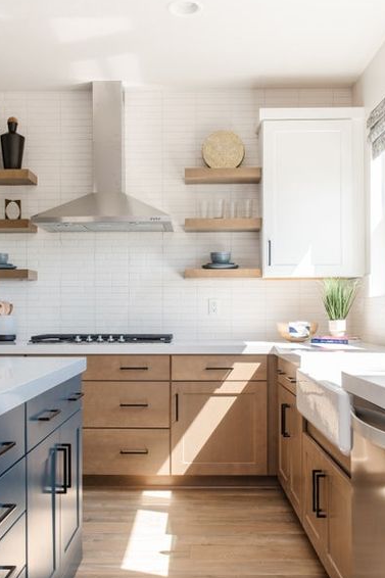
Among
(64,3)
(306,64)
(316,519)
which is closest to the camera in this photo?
(316,519)

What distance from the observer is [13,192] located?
418 centimetres

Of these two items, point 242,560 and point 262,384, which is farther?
point 262,384

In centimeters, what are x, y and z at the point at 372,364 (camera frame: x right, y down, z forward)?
(67, 28, 220)

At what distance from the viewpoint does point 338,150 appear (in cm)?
384

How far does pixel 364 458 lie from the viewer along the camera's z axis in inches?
63.1

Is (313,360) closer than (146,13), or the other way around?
(313,360)

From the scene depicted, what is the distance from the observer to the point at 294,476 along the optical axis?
286 cm

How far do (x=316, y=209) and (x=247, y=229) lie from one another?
1.49 ft

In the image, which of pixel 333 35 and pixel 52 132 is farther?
pixel 52 132

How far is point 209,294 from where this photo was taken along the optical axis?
4.12 metres

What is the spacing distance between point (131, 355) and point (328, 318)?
4.59ft

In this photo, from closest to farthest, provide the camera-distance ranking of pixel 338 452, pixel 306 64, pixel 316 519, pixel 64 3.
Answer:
pixel 338 452 → pixel 316 519 → pixel 64 3 → pixel 306 64

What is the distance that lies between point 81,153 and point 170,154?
0.63 meters

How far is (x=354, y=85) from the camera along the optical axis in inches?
162

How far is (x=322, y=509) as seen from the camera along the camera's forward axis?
7.19 feet

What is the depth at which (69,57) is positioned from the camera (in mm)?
3678

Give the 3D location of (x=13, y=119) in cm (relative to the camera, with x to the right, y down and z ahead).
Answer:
(-120, -113, 398)

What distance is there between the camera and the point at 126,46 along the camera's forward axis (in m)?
3.56

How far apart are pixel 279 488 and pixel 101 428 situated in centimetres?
113

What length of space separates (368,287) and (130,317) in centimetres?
160

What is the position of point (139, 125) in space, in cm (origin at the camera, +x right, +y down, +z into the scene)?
(-37, -114, 417)

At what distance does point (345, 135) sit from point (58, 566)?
305 centimetres
